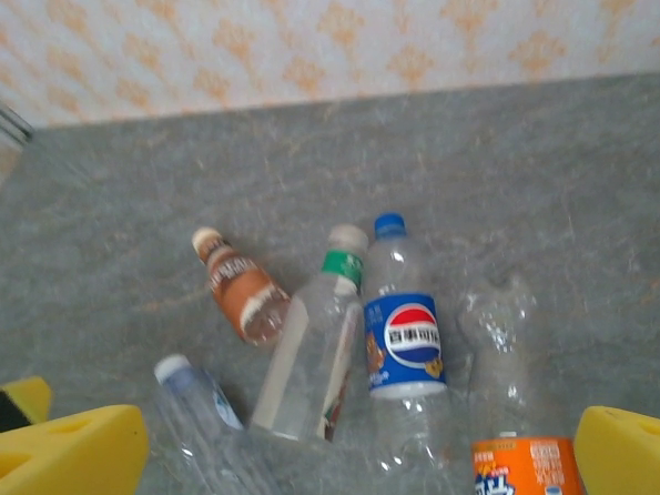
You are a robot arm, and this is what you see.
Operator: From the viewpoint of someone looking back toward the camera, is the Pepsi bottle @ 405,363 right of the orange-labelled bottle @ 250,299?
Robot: no
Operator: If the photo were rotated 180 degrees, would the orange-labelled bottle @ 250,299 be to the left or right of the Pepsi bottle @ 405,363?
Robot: right
